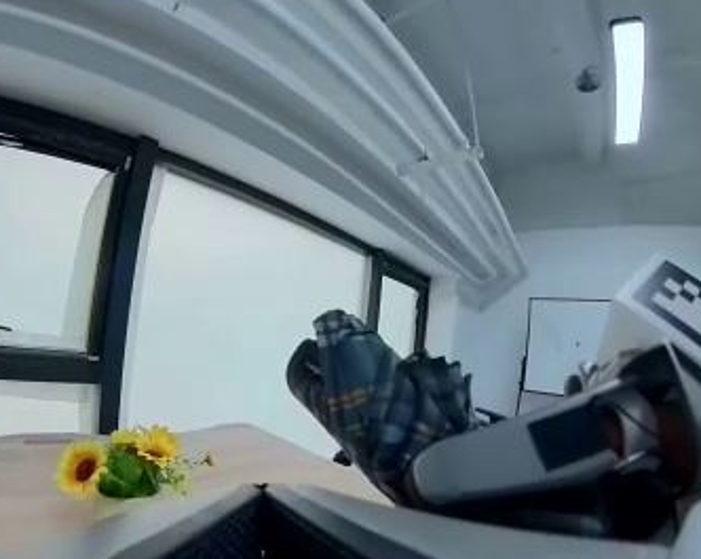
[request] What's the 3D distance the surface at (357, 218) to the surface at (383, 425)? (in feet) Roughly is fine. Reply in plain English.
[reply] Straight-line distance, the surface at (357, 218) to the surface at (383, 425): 6 feet.
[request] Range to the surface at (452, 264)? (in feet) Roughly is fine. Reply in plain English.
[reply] The range from the camera to the surface at (452, 264) is 9 feet.
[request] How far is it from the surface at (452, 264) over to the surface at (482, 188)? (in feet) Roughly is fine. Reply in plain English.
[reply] The distance from the surface at (452, 264) to the surface at (482, 188) is 3 feet.
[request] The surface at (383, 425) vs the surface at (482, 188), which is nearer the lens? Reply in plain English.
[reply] In the comparison between the surface at (383, 425) and the surface at (482, 188), the closer to the camera is the surface at (383, 425).
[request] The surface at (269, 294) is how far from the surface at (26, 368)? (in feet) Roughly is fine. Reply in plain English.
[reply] Between the surface at (26, 368) and the surface at (269, 294), the distance is 4 feet.
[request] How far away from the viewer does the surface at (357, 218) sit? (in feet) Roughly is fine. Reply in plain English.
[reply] In camera coordinates, the surface at (357, 218) has a depth of 6 feet.
